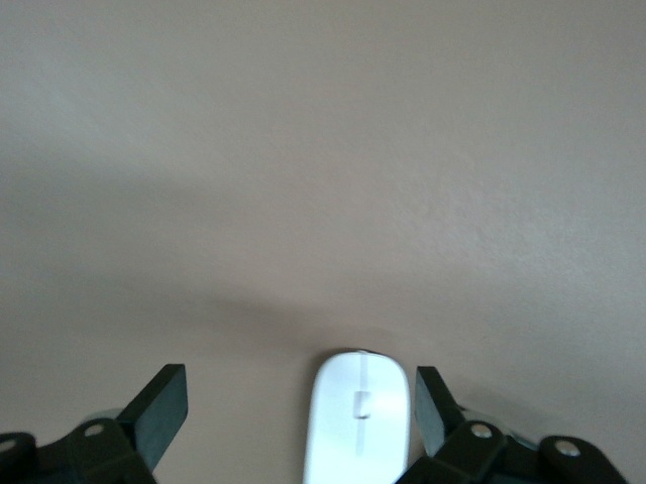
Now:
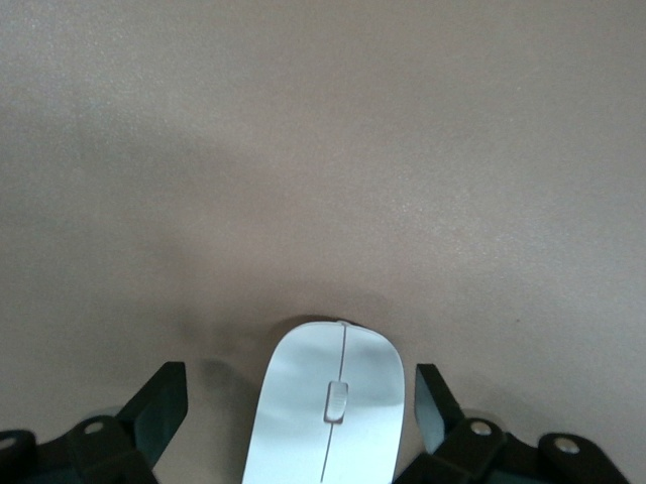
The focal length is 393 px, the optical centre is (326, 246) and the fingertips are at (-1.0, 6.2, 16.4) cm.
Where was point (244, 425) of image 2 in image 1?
[296, 430]
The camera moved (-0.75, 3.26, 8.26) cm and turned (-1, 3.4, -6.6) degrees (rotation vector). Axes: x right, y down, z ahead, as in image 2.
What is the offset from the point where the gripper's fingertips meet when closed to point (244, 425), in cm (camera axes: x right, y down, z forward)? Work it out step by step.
In image 1: (296, 430)
Lens distortion: small, but there's too little parallax to triangulate reliably
Estimated depth ≈ 15.8 cm
Right of the camera = (x - centre x) * depth / focal length = (244 - 326) * 15.8 / 393 = -3.3 cm
Down from the camera = (y - centre y) * depth / focal length = (425 - 246) * 15.8 / 393 = 7.2 cm
Offset = (right, down, depth) - fingertips = (-3.3, 7.2, 15.8) - (-1.0, 6.2, 16.4) = (-2.3, 1.0, -0.6) cm
If I closed now, would that point be between the fingertips? maybe
